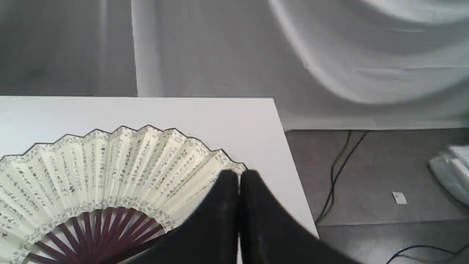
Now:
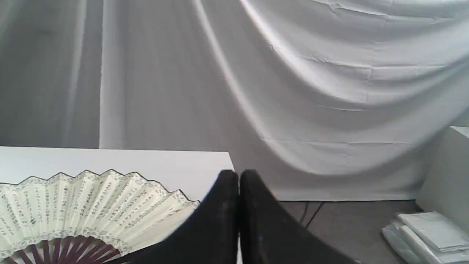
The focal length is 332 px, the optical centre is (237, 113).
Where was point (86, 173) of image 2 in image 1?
[123, 130]
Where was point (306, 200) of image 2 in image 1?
[349, 129]
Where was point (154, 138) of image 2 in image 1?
[191, 68]
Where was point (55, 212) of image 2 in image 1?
[94, 177]
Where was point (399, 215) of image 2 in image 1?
[451, 148]
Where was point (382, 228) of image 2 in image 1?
[430, 160]
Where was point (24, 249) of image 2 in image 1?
[65, 222]
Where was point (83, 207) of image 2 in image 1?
[122, 171]
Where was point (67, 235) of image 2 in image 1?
[108, 206]
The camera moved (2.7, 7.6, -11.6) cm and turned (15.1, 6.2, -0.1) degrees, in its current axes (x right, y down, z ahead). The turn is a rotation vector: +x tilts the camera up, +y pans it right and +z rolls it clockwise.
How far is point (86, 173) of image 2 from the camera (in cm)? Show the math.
Same point in image 1: (123, 130)
Lens distortion: small
Without the rotation = (123, 130) rotated by (-15.1, -6.2, 0.1) degrees = (74, 224)
Disparity in y = 224 − 173 = 51 px
Pixels from centre = 224 − 113 = 111 px
Depth = (focal length × move down − pixels from centre × move ahead) / disparity = (332 × 7.6 − 111 × (-11.6)) / 51 = (2523.2 − (-1287.6)) / 51 = 3810.8 / 51 = 74.7 cm
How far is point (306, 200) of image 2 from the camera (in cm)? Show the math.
Same point in image 1: (349, 129)
Lens distortion: small
Without the rotation = (349, 129) rotated by (-15.1, -6.2, 0.1) degrees = (314, 218)
Disparity in y = 218 − 200 = 18 px
Pixels from centre = 218 − 113 = 105 px
Depth = (focal length × move down − pixels from centre × move ahead) / disparity = (332 × 7.6 − 105 × (-11.6)) / 18 = (2523.2 − (-1218)) / 18 = 3741.2 / 18 = 207.8 cm
